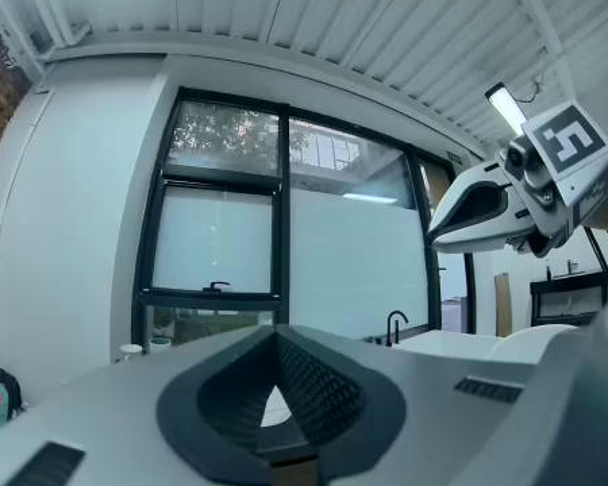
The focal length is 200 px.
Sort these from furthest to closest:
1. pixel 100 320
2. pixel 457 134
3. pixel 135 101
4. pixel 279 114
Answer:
pixel 457 134, pixel 279 114, pixel 135 101, pixel 100 320

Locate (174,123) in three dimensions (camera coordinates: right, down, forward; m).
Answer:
(-1.359, -1.262, 1.693)

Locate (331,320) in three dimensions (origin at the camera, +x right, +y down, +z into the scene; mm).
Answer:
(293, 808, 2090)

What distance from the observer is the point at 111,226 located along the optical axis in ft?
3.59

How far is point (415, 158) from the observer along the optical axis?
2885 mm

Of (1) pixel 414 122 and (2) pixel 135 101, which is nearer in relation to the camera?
(2) pixel 135 101

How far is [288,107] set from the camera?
7.225 feet

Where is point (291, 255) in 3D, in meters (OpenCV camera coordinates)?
(-0.124, 0.127, 2.004)

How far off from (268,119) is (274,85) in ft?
1.35

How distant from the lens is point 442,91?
214.8cm

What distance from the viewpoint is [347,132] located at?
2539mm

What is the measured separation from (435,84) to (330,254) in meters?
2.69

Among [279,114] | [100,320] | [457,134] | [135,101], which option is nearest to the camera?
[100,320]

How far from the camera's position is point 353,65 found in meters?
1.95

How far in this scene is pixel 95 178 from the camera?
1076mm

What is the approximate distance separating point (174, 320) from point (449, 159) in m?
4.70

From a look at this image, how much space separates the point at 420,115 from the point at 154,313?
12.889 feet

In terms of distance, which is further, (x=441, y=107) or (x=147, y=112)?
(x=441, y=107)

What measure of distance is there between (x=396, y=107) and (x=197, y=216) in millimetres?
2778

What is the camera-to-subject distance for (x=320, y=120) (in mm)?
2366

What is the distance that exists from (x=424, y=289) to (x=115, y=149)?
383.9 centimetres

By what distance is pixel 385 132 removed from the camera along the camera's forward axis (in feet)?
8.93

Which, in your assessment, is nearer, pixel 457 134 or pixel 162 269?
pixel 162 269
